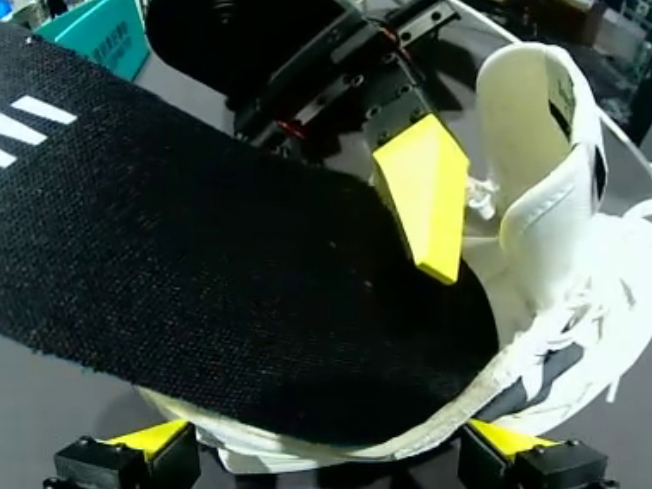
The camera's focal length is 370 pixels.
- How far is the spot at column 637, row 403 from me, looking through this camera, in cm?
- Maybe 15.6cm.
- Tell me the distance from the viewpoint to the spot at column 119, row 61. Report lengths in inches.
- The depth is 15.6in.
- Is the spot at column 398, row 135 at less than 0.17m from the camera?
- yes
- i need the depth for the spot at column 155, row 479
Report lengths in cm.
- Looks like 6.9cm.
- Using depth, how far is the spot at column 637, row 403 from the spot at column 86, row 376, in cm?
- Straight line: 36.6cm.
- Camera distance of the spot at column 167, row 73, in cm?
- I'd say 43.9cm.
